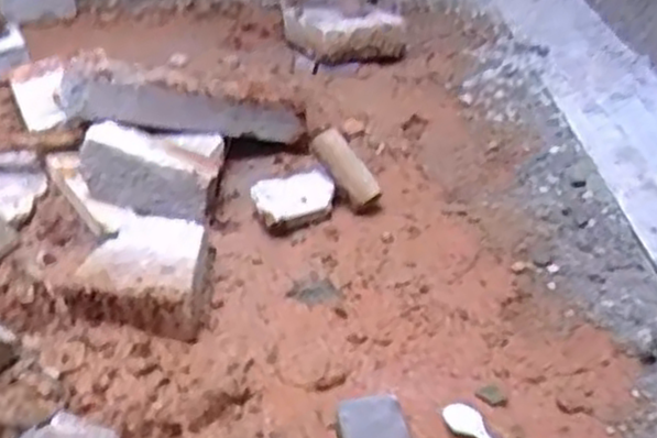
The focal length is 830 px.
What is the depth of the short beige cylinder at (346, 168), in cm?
135.7
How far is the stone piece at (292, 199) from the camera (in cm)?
134.6
